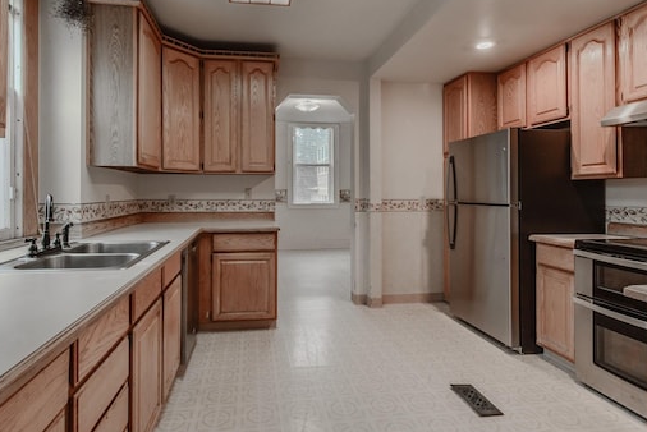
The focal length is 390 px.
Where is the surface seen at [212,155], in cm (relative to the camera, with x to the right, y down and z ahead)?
(-101, -55, 351)

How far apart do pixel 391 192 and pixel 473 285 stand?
126 centimetres

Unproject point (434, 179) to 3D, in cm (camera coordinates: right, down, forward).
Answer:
(117, -39, 420)

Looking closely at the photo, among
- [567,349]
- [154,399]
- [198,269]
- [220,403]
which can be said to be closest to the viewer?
[154,399]

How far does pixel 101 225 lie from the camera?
2.72 meters

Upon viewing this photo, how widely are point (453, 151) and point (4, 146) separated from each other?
131 inches

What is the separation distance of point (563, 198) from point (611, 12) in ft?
4.05

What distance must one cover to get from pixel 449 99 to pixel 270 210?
2157 millimetres

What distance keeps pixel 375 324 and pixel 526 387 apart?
4.41ft

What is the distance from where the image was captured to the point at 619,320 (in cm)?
218

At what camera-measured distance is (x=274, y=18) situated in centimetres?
305

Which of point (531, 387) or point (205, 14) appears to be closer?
point (531, 387)

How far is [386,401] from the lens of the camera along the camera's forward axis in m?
2.21

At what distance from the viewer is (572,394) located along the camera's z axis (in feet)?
7.72

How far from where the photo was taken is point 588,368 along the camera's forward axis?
2.38 meters

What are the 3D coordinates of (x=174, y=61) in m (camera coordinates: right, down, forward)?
(-1.25, -1.29, 3.21)

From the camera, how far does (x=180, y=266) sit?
2423 millimetres

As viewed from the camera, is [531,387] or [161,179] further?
[161,179]

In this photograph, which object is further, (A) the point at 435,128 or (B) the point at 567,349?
(A) the point at 435,128

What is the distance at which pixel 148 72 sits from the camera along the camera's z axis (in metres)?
2.81

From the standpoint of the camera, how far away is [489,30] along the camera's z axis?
9.10 ft

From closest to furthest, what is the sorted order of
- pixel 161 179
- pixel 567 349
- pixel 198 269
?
pixel 567 349
pixel 198 269
pixel 161 179

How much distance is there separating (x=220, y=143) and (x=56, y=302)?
2.62m
